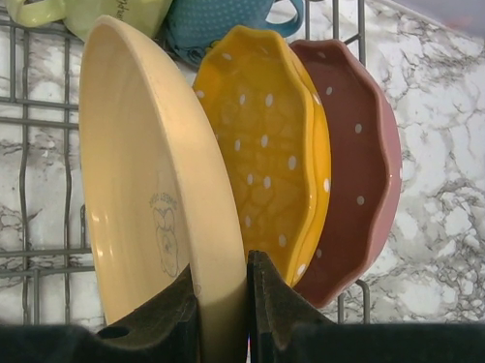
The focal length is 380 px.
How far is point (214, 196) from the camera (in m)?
0.105
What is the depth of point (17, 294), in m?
0.290
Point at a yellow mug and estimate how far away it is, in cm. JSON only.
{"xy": [138, 0], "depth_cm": 24.7}
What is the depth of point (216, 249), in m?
0.103
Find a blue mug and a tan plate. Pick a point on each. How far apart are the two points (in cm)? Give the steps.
Blue mug: at (210, 5), depth: about 27.6 cm
Tan plate: at (161, 205), depth: about 19.3 cm
Offset across the image: about 14.9 cm
Depth offset = 27.6 - 19.3 = 8.3 cm
Distance = sqrt(offset across the image^2 + depth offset^2) = sqrt(14.9^2 + 8.3^2) = 17.1 cm
